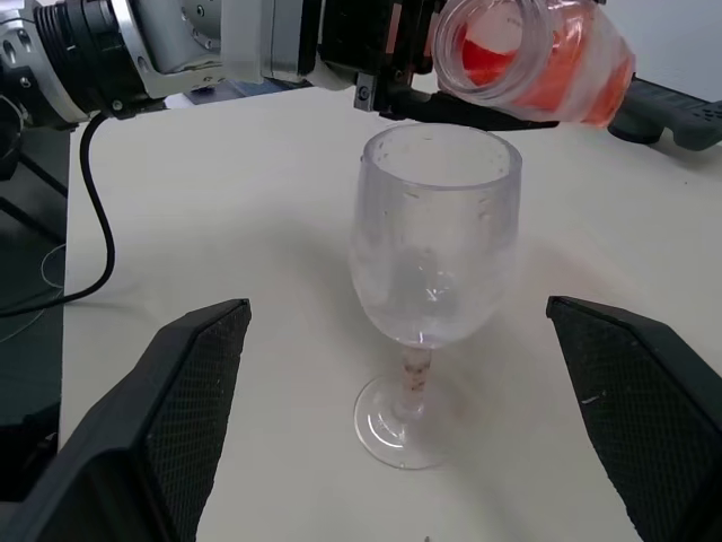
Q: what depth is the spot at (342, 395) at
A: Estimated at 28 centimetres.
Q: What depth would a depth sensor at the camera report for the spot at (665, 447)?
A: 7 centimetres.
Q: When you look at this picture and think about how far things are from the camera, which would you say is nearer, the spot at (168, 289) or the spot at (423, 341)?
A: The nearer one is the spot at (423, 341).
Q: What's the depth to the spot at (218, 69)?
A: The depth is 26 centimetres.
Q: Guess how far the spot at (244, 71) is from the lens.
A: Maybe 20 centimetres.
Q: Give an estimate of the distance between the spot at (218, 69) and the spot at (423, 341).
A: About 20 centimetres, straight-line.
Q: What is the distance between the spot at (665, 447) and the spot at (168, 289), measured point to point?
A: roughly 35 centimetres
